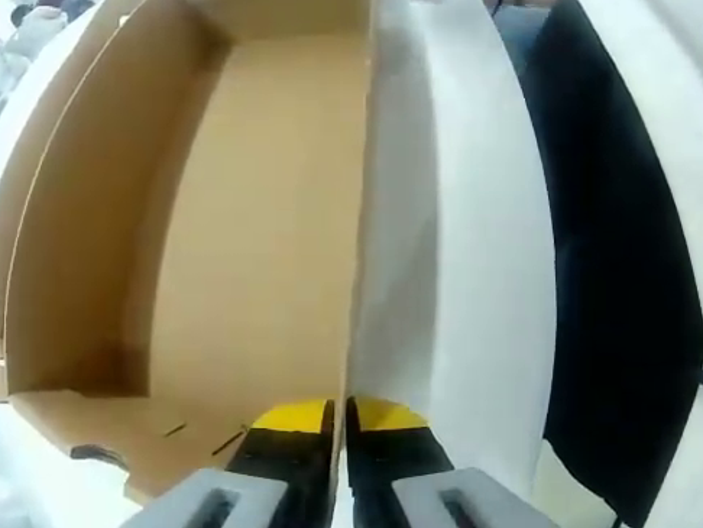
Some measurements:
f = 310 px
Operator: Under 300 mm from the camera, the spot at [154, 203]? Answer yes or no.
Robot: Yes.
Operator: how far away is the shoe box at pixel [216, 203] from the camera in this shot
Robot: I'd estimate 166 mm.
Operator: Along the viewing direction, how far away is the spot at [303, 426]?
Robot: I'd say 82 mm.
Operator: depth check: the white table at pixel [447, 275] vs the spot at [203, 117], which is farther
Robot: That would be the spot at [203, 117].
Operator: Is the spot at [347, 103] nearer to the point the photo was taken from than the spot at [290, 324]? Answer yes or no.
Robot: No.
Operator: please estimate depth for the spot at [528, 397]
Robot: Close to 134 mm.
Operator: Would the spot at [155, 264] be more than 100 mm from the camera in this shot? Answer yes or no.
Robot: Yes.
